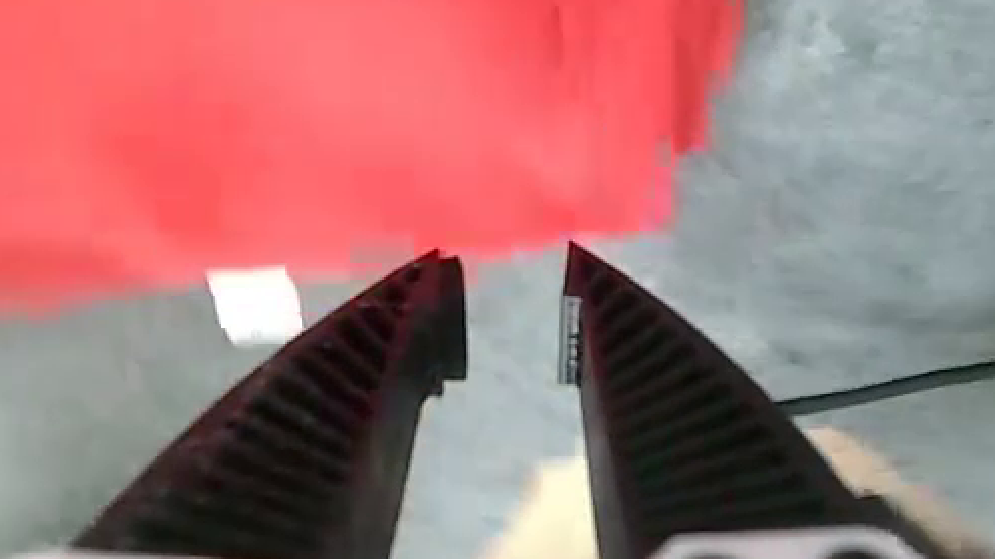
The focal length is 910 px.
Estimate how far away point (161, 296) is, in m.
0.20
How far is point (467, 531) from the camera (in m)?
0.24
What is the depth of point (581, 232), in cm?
19.0
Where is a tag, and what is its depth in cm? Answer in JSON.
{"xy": [258, 302], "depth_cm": 20.1}
